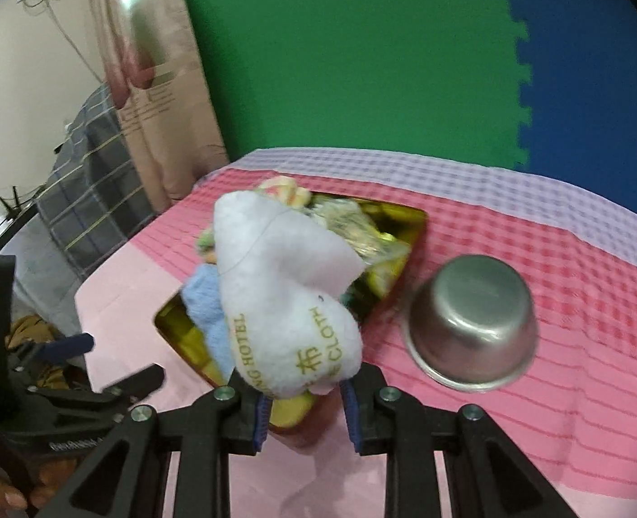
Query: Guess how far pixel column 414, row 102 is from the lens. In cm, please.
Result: The distance between the lens and pixel column 414, row 102 is 43.2 cm.
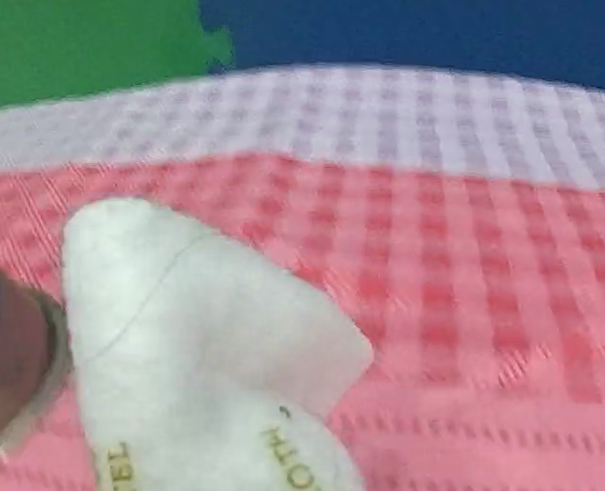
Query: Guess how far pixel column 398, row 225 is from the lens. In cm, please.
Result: The distance between the lens and pixel column 398, row 225 is 26.8 cm.
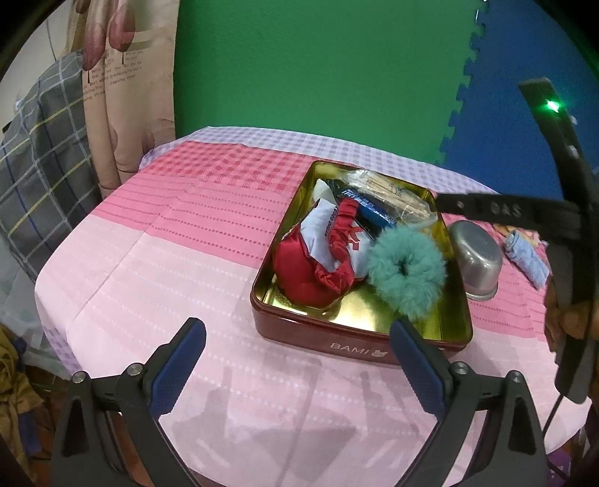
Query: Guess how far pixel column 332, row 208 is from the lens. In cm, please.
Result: The distance between the lens and pixel column 332, row 208 is 23.3 cm.
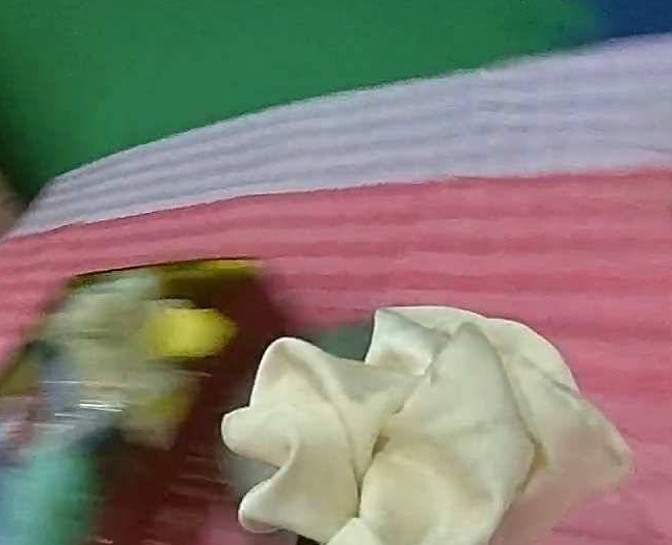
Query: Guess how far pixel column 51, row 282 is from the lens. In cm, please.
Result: The distance between the lens and pixel column 51, row 282 is 51.5 cm.
